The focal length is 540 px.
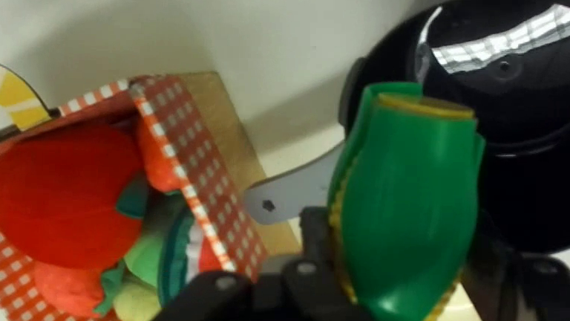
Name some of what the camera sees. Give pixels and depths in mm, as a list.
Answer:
- green plush toy (412, 200): 131 mm

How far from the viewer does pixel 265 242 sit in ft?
1.004

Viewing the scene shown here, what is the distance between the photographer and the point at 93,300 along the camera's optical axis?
33.1 centimetres

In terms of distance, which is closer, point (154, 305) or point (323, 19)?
point (323, 19)

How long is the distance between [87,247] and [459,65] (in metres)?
0.208

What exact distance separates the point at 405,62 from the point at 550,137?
0.267ft

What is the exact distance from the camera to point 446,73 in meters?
0.279

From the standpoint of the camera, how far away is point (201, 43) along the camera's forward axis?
32.5 centimetres

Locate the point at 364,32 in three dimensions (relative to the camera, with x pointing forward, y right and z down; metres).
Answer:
(0.292, 0.042, -0.068)

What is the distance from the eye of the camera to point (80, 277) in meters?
0.324

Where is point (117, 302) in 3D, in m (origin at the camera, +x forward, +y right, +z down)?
(0.358, -0.110, 0.094)

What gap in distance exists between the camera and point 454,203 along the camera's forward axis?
13.2cm

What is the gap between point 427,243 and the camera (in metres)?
0.132

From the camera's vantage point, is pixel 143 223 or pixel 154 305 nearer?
pixel 143 223

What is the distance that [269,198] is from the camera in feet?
0.896

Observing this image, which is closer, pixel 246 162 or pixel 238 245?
pixel 238 245

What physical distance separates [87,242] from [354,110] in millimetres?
148

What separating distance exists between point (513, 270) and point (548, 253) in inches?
4.13
